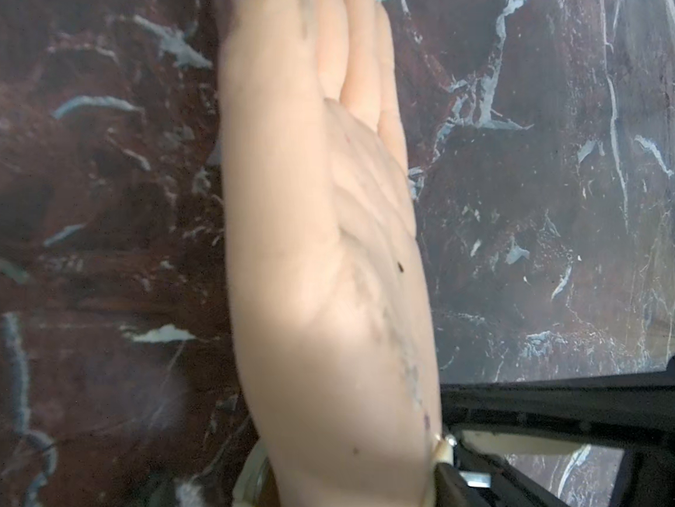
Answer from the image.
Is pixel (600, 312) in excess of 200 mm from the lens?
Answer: yes
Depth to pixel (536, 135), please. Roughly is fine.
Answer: Maybe 230 mm.
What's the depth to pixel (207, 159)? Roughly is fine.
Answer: Its depth is about 101 mm.
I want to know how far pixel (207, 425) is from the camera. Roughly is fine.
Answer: Estimated at 101 mm.
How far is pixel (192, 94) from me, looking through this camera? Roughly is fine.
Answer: Somewhere near 98 mm.
